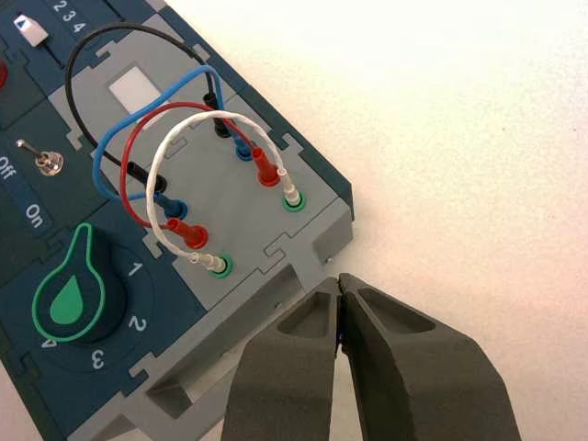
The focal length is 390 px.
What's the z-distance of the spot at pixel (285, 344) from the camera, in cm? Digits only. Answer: 8.1
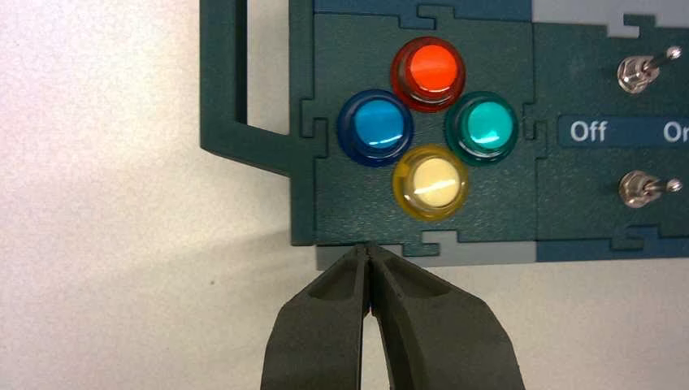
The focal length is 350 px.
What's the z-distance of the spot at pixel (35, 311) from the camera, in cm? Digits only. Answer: 21.3
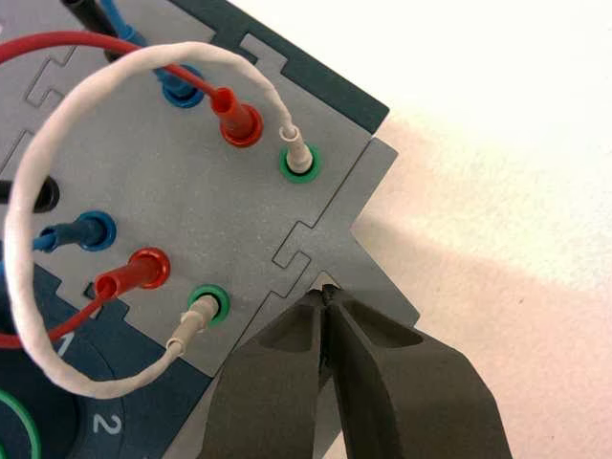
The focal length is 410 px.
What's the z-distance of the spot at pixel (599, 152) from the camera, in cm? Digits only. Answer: 21.2
